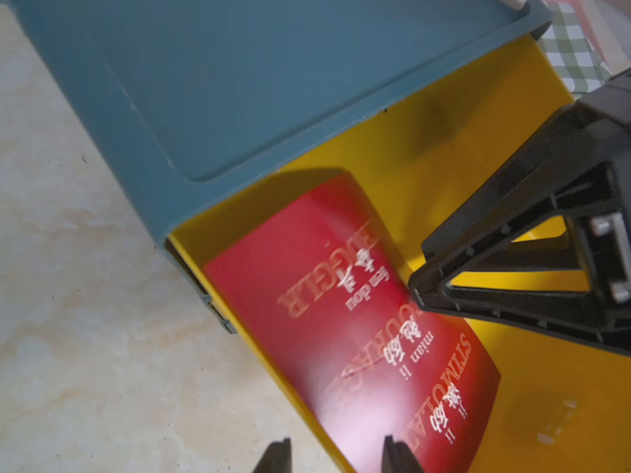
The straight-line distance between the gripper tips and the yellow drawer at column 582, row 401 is 0.136 metres.
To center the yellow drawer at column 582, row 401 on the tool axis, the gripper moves 0.123 metres to the right and 0.033 metres down.
